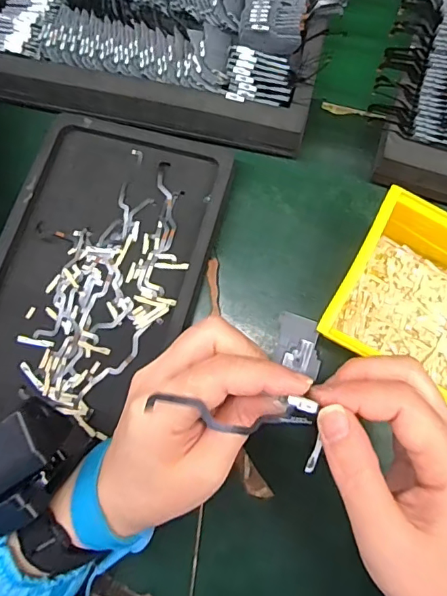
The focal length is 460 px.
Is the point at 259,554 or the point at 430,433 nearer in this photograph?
the point at 430,433

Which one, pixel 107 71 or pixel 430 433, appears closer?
pixel 430 433

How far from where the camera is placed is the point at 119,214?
36.8 cm

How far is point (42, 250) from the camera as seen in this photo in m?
0.371

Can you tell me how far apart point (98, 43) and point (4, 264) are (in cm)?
19.1

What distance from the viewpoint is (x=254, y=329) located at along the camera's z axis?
0.358 meters

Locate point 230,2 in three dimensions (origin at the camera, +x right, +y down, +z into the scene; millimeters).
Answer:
(5, -249, 356)

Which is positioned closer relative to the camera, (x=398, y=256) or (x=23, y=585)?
(x=23, y=585)

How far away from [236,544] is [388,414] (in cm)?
18.4

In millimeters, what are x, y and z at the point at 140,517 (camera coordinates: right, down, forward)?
(-39, 102, 248)

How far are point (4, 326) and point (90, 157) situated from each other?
14.8 centimetres

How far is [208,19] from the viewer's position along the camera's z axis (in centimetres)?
36.1

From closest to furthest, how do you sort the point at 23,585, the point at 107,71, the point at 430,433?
the point at 430,433 → the point at 23,585 → the point at 107,71

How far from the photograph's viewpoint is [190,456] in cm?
23.3

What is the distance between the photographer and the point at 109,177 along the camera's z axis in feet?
1.227

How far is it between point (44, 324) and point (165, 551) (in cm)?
21.5

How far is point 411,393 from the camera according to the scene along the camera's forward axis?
211mm

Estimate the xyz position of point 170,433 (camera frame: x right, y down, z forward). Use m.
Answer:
(-0.023, 0.058, 0.222)

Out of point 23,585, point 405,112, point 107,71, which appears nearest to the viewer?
point 23,585

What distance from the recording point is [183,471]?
23.3 centimetres

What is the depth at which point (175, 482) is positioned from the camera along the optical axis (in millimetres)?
234

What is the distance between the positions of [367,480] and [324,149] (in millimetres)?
258

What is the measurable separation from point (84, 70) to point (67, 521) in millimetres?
308
